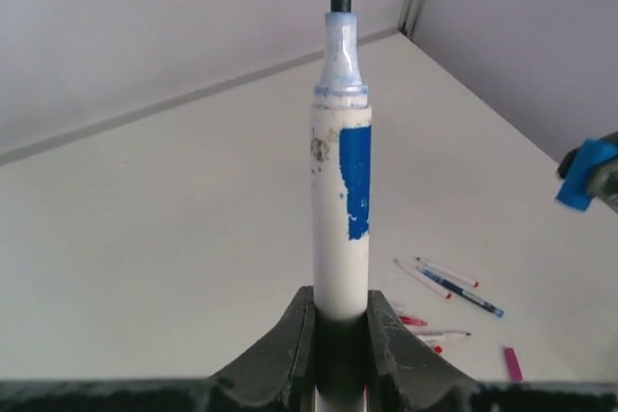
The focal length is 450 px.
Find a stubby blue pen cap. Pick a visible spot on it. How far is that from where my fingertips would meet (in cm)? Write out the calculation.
Where the fingertips would meet: pixel (339, 300), depth ≈ 14.9 cm
Stubby blue pen cap: pixel (596, 152), depth ≈ 19.2 cm
Forward = object depth - fingertip depth = 19.2 - 14.9 = 4.3 cm
Right of the fingertips ≈ 11.1 cm
Down from the fingertips ≈ -5.8 cm
Straight-line distance = √(forward² + right² + down²) = √(4.3² + 11.1² + (-5.8)²) = 13.2 cm
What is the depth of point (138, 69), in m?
0.625
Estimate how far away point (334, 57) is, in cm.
9.7
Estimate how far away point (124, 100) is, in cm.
64.6
